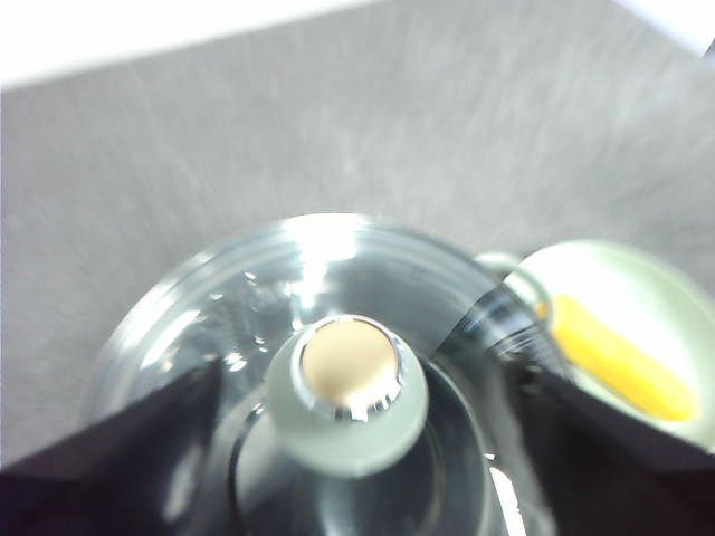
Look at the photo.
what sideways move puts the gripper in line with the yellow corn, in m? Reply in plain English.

With respect to the gripper tips, the lateral displacement of the yellow corn is 0.186 meters to the right.

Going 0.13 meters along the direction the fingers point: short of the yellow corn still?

yep

